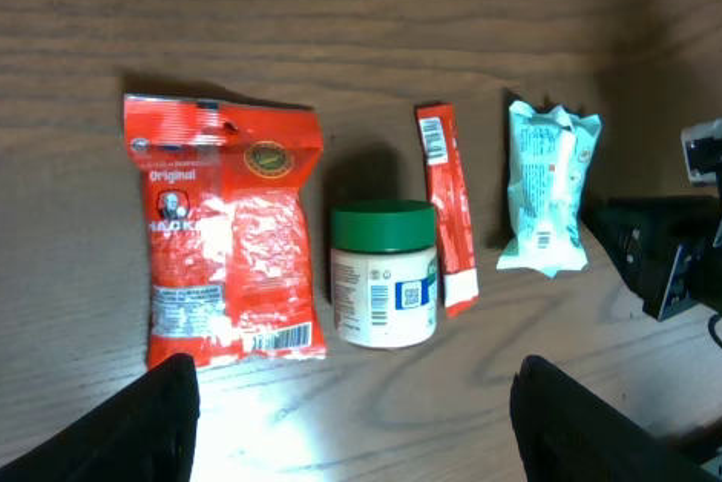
If you compare the barcode at x=434, y=145 and the thin red crinkly packet at x=223, y=154, the one nearest the gripper jaws is the thin red crinkly packet.
